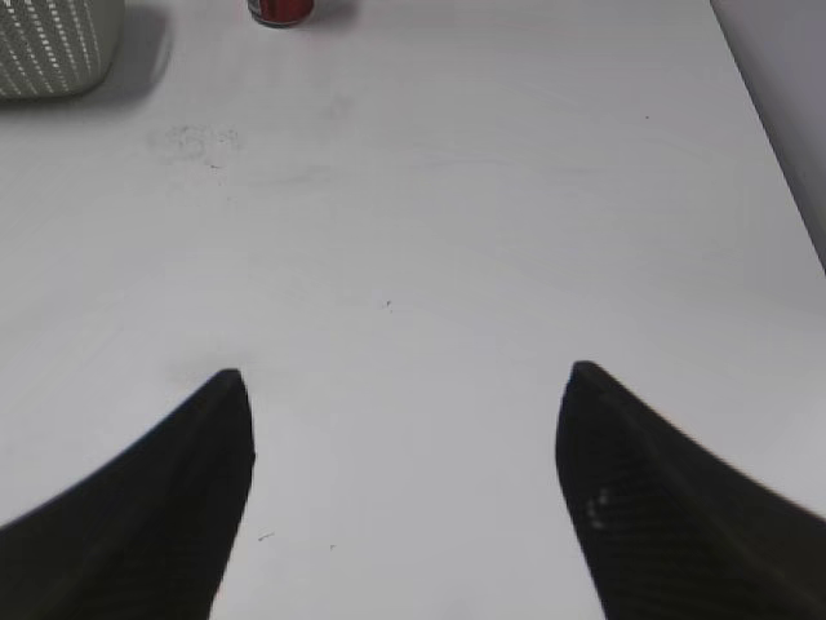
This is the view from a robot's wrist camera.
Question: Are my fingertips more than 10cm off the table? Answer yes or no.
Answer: Yes.

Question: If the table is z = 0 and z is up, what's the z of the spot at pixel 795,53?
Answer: 2.6cm.

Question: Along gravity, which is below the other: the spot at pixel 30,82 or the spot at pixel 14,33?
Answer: The spot at pixel 30,82.

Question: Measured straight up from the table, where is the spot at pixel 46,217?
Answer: 0.0cm.

